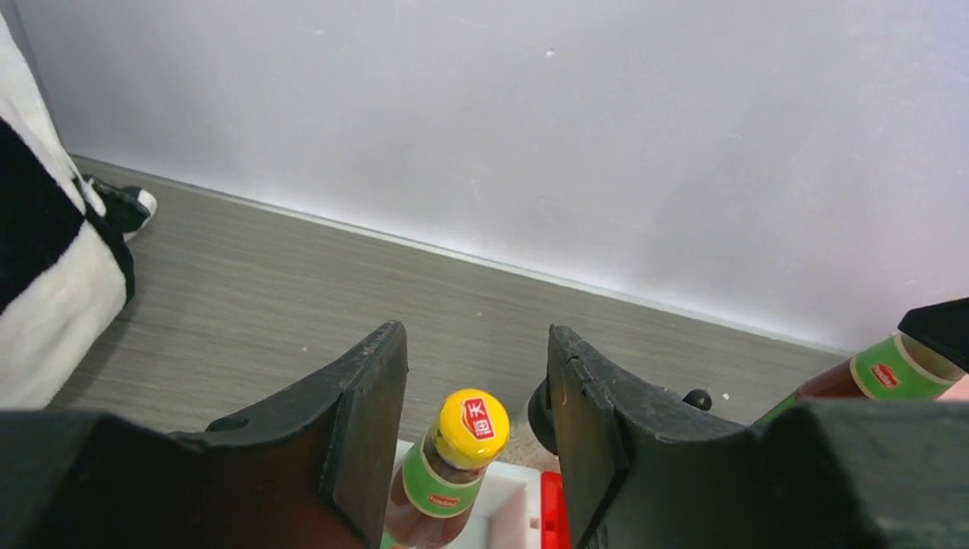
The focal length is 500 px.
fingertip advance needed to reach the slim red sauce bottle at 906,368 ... 1.9in
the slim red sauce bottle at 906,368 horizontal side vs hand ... right
